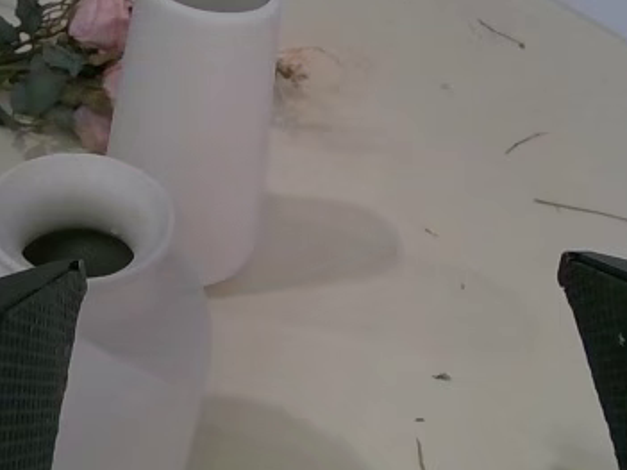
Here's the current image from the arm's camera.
### Looking at this photo, would you say the spot at pixel (393, 81) is nearer to the camera than the spot at pixel (70, 206)?
nope

### Quick one: depth of the spot at pixel (154, 258)?
168 mm

### Is the gap between the camera and the spot at pixel (429, 326) smaller than 180 mm?
nope

